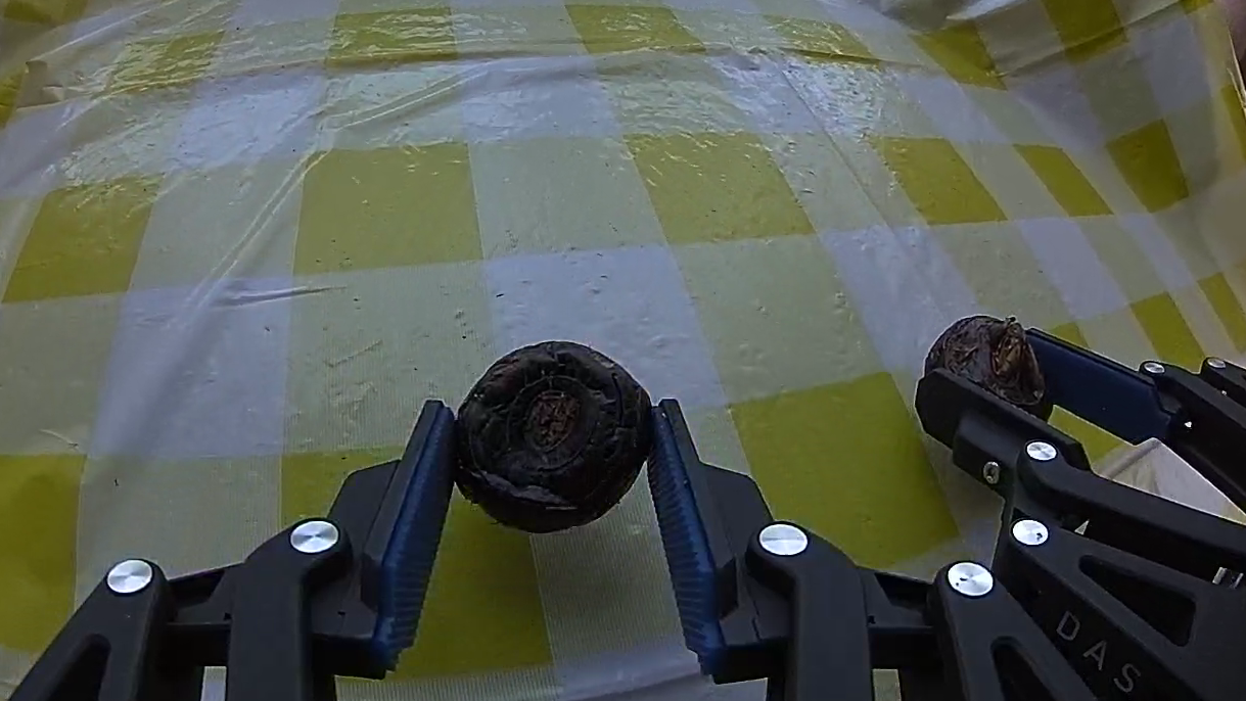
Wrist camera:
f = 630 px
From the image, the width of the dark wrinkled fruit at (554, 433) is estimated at 4 cm.
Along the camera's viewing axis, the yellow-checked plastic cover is 23 cm out.
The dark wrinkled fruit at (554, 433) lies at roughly 12 cm from the camera.
